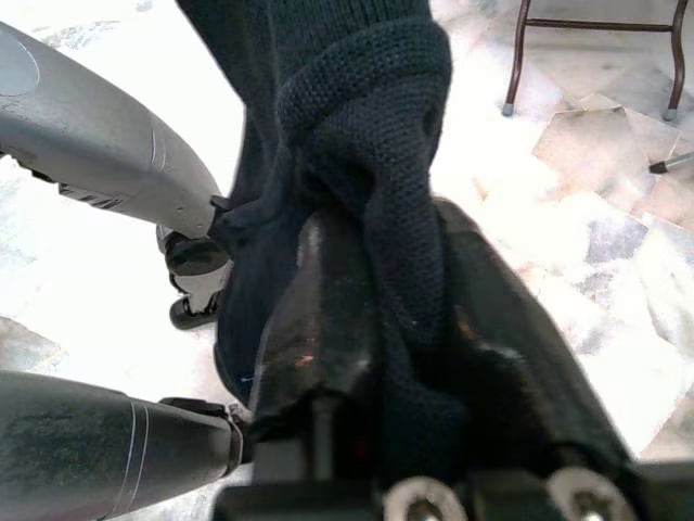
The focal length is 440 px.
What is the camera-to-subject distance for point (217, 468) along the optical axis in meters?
0.42

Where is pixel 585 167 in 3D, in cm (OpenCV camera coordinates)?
(56.9, -21.2, 105.0)

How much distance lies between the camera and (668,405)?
851 millimetres

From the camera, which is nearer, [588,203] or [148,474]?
[148,474]

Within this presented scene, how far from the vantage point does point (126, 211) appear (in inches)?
14.50

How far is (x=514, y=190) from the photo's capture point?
101.0 centimetres

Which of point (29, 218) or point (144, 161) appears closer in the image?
point (144, 161)

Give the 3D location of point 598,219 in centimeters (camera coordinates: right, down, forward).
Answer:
(57.0, -8.3, 99.7)

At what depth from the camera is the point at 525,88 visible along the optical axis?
3.717ft

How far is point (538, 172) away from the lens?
40.70 inches

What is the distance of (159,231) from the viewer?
1.573 feet

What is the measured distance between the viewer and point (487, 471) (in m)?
0.06

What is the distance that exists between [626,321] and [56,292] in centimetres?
115.8

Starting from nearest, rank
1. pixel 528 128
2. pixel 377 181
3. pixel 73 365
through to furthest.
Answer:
1. pixel 377 181
2. pixel 73 365
3. pixel 528 128

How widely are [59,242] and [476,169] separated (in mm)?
924

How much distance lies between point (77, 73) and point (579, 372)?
350mm

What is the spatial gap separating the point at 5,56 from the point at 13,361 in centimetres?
76.6
